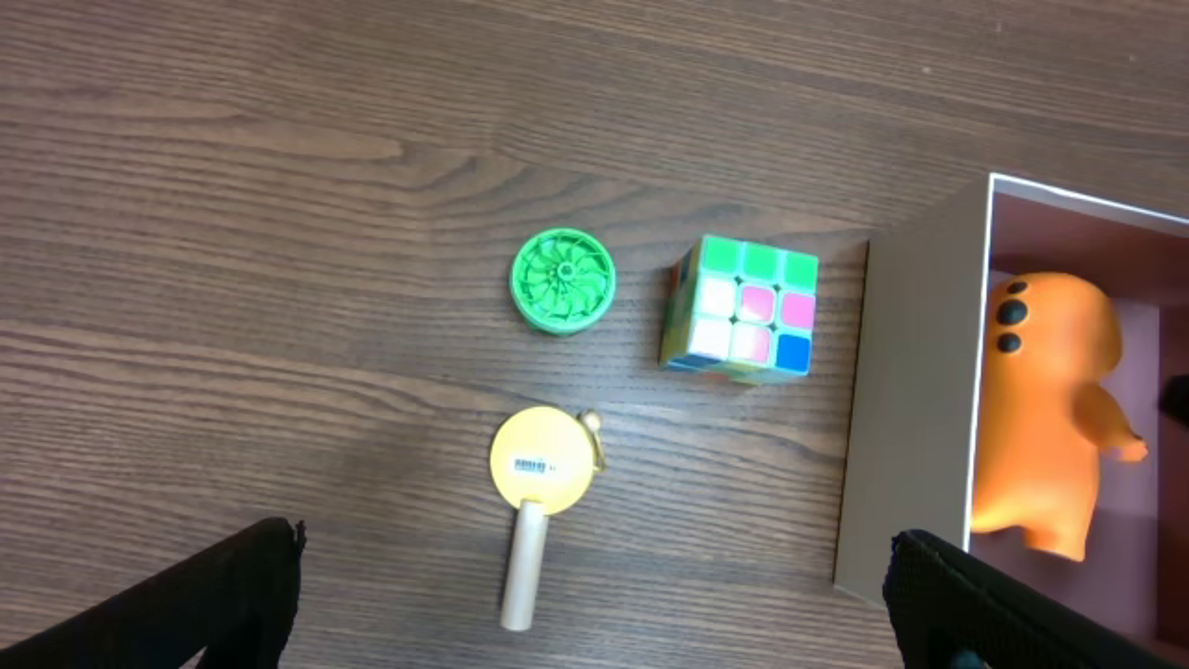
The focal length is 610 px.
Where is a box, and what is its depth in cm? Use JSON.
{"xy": [1017, 225], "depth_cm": 28.7}
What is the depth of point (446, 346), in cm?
30.4
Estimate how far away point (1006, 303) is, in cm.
29.0
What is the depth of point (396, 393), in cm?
29.7
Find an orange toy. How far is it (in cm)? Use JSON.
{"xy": [1050, 417], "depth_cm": 27.2}
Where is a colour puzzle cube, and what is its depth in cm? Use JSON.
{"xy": [745, 285], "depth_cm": 27.0}
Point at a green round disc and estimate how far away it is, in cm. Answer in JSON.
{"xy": [563, 268], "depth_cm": 29.5}
